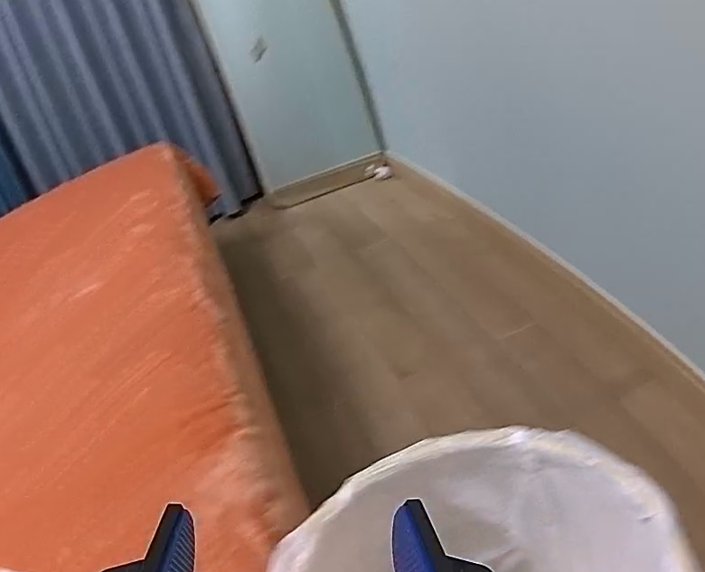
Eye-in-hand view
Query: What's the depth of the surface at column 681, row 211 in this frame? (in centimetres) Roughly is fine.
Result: approximately 85 cm
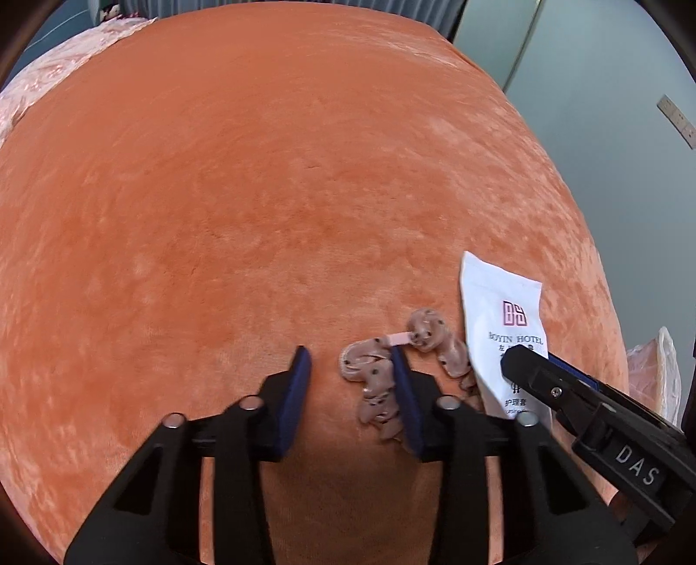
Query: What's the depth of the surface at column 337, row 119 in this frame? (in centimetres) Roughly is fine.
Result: approximately 20 cm
